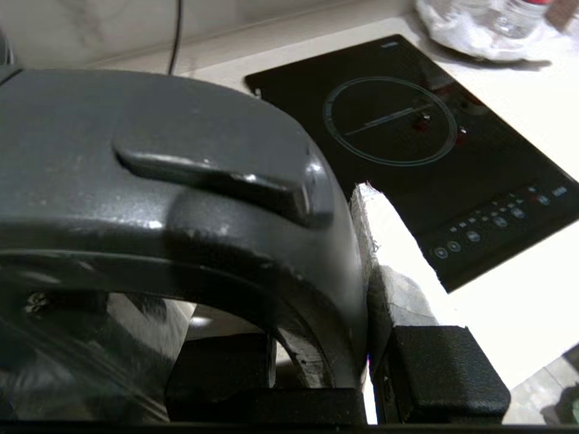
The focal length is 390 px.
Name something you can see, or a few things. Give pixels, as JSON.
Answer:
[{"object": "dark grey handle", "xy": [132, 181]}]

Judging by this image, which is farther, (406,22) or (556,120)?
(406,22)

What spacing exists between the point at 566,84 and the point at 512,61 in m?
0.092

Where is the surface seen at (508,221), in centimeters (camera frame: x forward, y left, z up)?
(48.1, -26.5, -0.6)

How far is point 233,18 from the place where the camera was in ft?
1.986

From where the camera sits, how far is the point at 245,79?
24.05 inches

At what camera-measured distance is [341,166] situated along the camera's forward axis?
1.693 feet

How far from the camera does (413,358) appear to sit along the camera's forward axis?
2.84 inches

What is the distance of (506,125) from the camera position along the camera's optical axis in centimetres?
58.3

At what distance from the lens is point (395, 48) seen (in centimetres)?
68.0

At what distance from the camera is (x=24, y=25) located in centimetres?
47.6

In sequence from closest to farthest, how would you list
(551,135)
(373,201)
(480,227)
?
(373,201) < (480,227) < (551,135)

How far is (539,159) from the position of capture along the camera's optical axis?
545 mm

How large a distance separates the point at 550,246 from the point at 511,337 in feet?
0.450

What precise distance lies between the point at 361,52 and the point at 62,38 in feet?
1.481

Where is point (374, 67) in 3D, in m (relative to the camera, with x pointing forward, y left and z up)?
(0.644, -0.138, 0.243)

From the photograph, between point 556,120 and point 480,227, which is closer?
point 480,227

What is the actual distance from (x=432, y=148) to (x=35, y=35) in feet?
1.773
